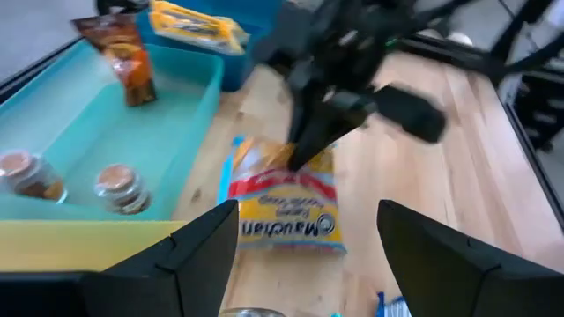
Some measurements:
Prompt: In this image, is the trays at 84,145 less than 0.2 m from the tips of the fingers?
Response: No.

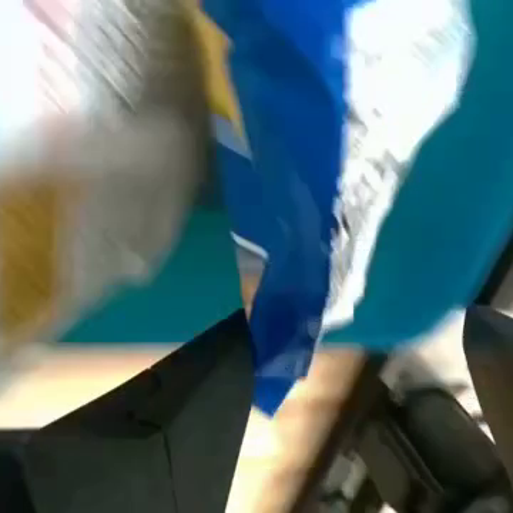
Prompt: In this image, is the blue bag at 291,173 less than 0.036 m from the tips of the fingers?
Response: No.

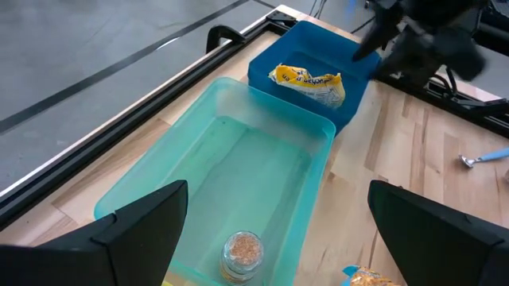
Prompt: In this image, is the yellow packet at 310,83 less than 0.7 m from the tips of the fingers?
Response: Yes.

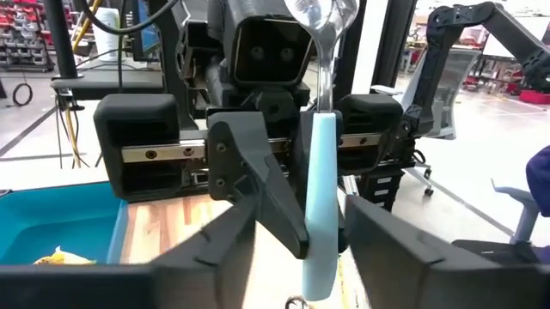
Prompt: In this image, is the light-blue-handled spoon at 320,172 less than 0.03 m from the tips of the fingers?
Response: Yes.

